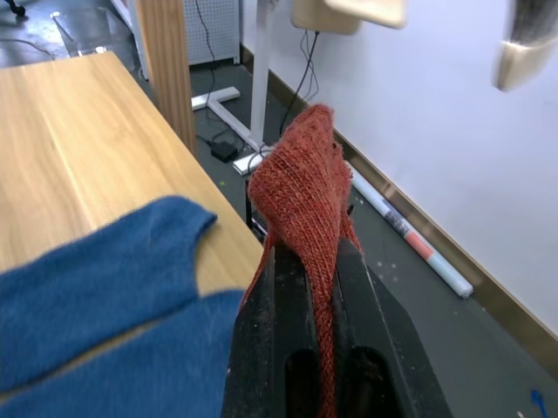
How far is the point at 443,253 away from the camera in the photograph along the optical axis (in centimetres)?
104.9

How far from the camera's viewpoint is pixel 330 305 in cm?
6.6

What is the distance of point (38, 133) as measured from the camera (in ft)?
1.171

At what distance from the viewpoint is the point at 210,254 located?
0.263m

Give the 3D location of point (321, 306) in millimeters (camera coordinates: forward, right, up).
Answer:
(66, 8, -19)

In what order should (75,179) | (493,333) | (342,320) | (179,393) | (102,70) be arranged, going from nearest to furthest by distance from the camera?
(342,320) → (179,393) → (75,179) → (102,70) → (493,333)

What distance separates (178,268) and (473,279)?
99.8 centimetres

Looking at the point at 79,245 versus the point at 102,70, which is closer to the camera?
the point at 79,245

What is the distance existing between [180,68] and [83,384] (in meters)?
0.355

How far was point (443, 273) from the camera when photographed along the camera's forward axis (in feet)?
3.334

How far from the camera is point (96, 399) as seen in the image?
186 mm

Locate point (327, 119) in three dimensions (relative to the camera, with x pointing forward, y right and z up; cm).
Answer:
(10.0, 1.4, 2.6)

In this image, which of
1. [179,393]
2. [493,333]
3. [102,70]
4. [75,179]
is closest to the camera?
[179,393]

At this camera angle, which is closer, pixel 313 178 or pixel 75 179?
pixel 313 178

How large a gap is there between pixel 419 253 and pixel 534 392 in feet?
1.445

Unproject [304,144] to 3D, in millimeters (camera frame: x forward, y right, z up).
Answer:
(82, 6, 15)

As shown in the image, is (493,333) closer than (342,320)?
No

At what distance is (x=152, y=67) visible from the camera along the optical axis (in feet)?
1.299

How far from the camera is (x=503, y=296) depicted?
92.3 centimetres

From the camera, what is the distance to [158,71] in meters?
0.407

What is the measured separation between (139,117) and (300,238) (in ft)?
1.211

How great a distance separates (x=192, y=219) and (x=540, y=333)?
1.007 m

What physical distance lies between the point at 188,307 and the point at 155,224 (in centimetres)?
7.4
